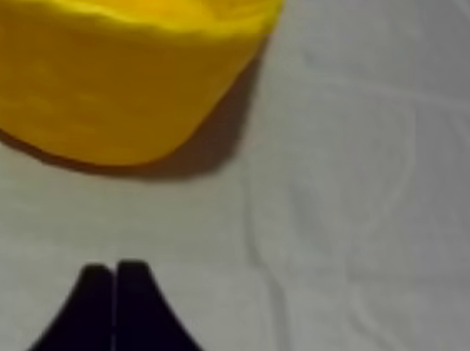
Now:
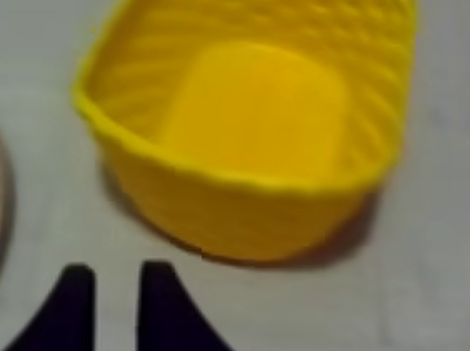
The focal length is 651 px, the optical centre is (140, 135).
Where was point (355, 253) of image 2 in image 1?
[221, 170]
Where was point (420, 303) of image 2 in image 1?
[299, 229]
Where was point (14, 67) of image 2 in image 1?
out of view
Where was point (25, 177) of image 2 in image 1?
out of view
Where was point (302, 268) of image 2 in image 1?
[157, 181]
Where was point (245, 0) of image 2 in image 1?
out of view
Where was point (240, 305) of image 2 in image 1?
[83, 212]
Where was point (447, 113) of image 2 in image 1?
[322, 56]
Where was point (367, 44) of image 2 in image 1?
out of view
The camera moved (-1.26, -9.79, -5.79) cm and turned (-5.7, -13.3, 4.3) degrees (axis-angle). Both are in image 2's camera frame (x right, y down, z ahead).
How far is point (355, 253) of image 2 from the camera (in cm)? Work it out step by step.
Same point in image 1: (221, 170)
Lens distortion: too large to triangulate
Depth by eye ≈ 40.1 cm
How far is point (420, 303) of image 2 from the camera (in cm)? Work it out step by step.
Same point in image 1: (299, 229)
Lens distortion: too large to triangulate
Depth by eye ≈ 37.4 cm
